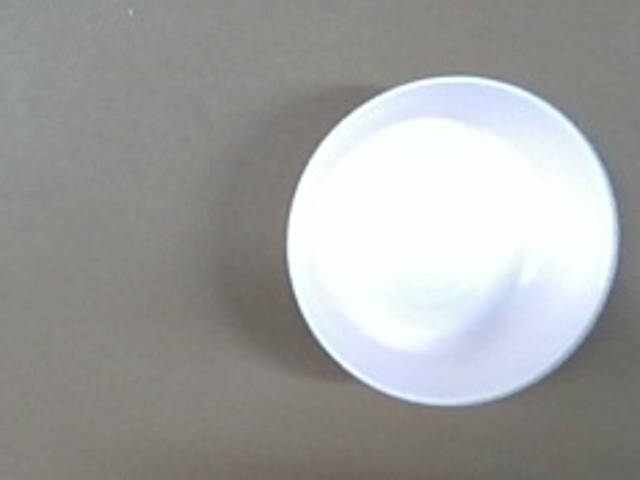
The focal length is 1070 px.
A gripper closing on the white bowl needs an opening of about 12 centimetres.
